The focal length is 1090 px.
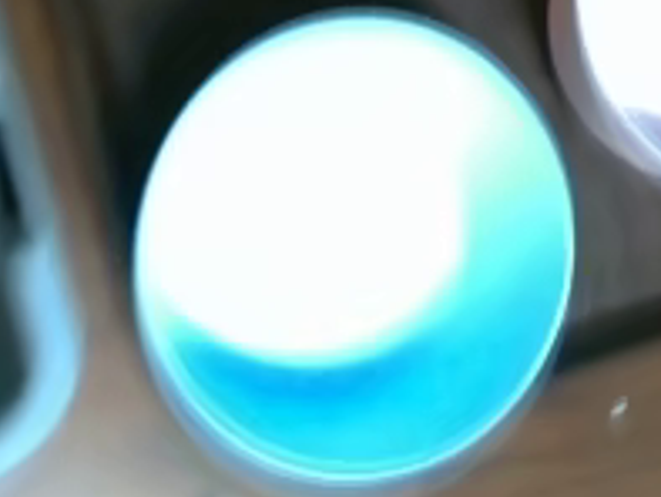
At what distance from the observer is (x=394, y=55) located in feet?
0.943

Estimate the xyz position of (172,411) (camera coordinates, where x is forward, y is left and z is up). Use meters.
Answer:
(0.316, 0.045, -0.047)

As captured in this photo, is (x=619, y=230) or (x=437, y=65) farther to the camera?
(x=619, y=230)

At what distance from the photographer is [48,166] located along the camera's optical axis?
29.7 cm

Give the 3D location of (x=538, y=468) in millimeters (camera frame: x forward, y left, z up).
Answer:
(359, -69, -73)

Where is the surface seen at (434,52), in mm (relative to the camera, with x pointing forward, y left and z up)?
(286, -28, 52)

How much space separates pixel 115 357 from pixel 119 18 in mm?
94

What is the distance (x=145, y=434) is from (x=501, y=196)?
12.2cm

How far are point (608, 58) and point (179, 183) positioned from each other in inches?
5.75

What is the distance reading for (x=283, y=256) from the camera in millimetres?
321

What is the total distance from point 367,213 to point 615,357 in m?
0.104

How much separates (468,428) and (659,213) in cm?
11.7

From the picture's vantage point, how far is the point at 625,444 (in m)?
0.370

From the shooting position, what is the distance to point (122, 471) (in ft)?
1.027

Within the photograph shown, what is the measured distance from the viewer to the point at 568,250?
11.73 inches

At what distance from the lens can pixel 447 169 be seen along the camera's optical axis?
1.045ft

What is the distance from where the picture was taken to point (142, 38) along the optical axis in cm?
30.4

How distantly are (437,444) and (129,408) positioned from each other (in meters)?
0.088

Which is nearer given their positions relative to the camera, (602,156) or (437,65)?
(437,65)

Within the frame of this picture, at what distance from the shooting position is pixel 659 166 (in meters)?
0.337
